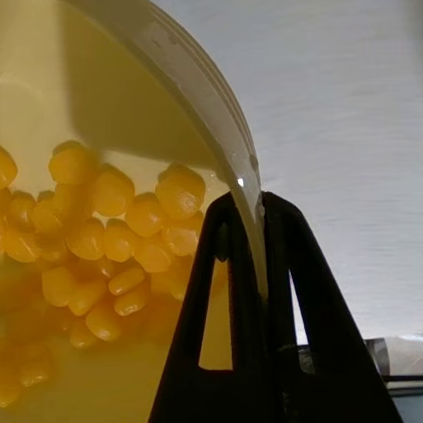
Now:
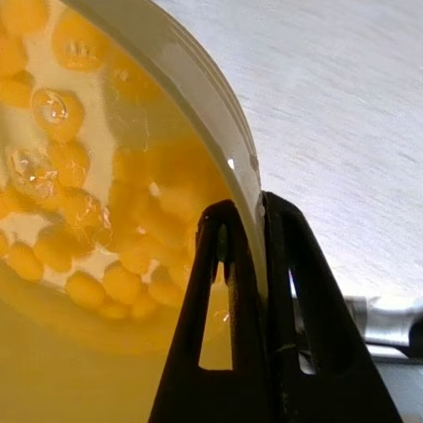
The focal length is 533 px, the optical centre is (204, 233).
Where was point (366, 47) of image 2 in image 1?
[360, 119]
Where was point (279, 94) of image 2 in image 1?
[289, 165]
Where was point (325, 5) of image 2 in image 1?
[321, 89]
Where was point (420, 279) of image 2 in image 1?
out of view
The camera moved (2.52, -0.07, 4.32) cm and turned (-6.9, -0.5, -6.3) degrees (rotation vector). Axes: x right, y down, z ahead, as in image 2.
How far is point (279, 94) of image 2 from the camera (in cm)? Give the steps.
Match in image 1: (289, 165)
Lens distortion: small
With the camera's turn undone = (289, 165) rotated by (6.9, 0.5, 6.3) degrees = (306, 109)
Parallax in x = 306 − 279 = 27 px
Pixels from centre = 306 − 204 = 102 px
Depth = (focal length × move right − pixels from centre × move ahead) / parallax = (533 × 2.52 − 102 × 4.32) / 27 = (1343.16 − 440.64) / 27 = 902.52 / 27 = 33.4 cm
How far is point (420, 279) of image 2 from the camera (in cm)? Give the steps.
Match in image 1: out of view, so can't triangulate
Estimated depth ≈ 36.6 cm
